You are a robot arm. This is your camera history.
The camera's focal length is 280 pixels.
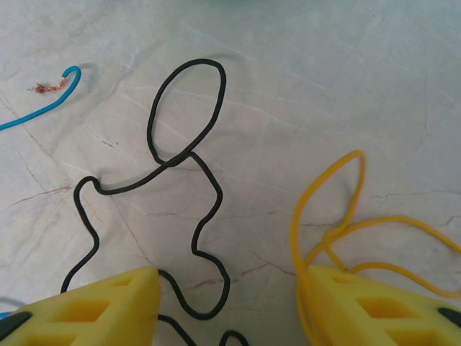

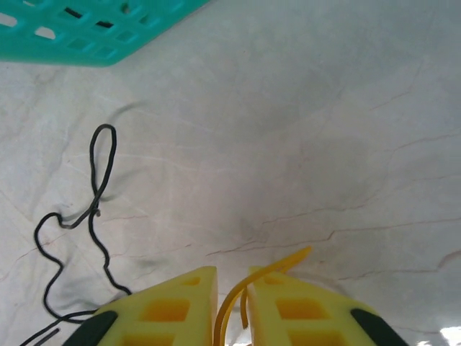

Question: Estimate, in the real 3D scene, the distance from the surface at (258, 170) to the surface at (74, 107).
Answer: That's roughly 0.096 m.

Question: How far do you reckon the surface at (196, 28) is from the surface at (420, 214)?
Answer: Approximately 0.109 m.

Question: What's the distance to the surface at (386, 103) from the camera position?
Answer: Approximately 0.096 m.

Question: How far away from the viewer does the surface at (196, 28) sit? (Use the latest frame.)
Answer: That's 0.116 m.

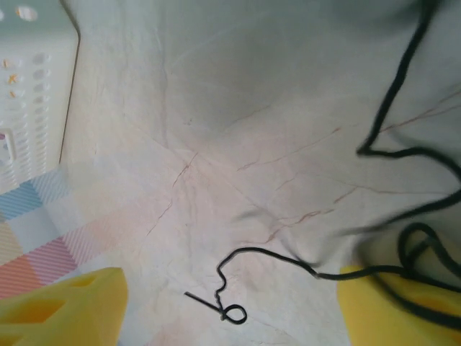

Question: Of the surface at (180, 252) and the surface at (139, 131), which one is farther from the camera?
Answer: My answer is the surface at (180, 252).

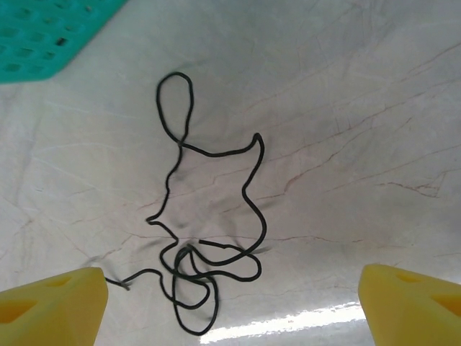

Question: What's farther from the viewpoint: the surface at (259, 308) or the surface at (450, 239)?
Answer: The surface at (259, 308), I'd say.

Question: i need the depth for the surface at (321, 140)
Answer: Estimated at 0.121 m.

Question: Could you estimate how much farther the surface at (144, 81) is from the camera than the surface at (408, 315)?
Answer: 0.078 m farther.

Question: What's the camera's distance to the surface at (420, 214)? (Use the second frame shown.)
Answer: Depth: 0.094 m.

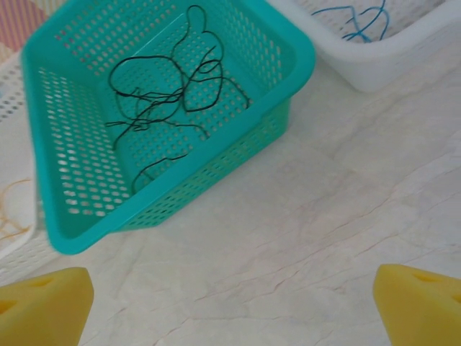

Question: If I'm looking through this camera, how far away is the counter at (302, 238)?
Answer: Looks like 0.257 m.

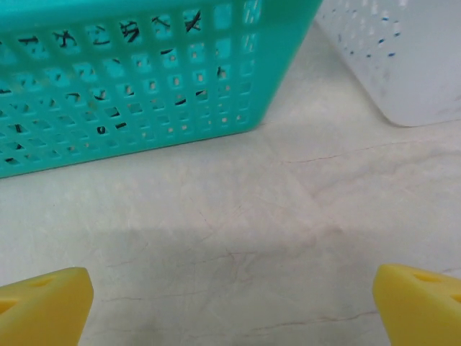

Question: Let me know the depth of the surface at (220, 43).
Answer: It's 0.109 m away.

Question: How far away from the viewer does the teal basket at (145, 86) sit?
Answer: 0.121 m, roughly.

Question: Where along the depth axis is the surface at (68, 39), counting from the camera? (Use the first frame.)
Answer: Around 0.120 m.

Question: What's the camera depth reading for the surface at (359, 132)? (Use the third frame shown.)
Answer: Somewhere near 0.074 m.

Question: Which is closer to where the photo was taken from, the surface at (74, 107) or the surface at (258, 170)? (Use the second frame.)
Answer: Should be the surface at (258, 170).

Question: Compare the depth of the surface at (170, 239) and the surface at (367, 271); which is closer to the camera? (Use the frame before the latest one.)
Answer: It looks like the surface at (367, 271) is nearer.

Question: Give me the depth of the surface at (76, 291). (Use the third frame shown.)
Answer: It's roughly 0.074 m from the lens.

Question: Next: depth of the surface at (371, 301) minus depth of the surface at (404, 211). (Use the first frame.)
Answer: Just about -0.023 m.

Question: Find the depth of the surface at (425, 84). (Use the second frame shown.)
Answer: The camera is 0.092 m from the surface at (425, 84).

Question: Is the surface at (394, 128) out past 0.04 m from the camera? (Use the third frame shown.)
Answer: yes

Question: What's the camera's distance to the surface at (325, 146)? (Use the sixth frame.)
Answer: Somewhere near 0.172 m.

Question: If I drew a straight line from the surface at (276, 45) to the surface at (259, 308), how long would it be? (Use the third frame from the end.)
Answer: Just about 0.123 m.

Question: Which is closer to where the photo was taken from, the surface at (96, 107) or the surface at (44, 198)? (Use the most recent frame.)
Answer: That's the surface at (96, 107).

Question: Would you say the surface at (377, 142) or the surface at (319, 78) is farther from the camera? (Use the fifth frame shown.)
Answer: The surface at (319, 78), by depth.

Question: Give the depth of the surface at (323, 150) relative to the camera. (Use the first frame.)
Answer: I'd estimate 0.100 m.

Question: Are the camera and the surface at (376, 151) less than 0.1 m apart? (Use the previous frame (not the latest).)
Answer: no

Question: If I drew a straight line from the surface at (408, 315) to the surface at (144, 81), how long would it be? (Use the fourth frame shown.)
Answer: Roughly 0.144 m in a straight line.

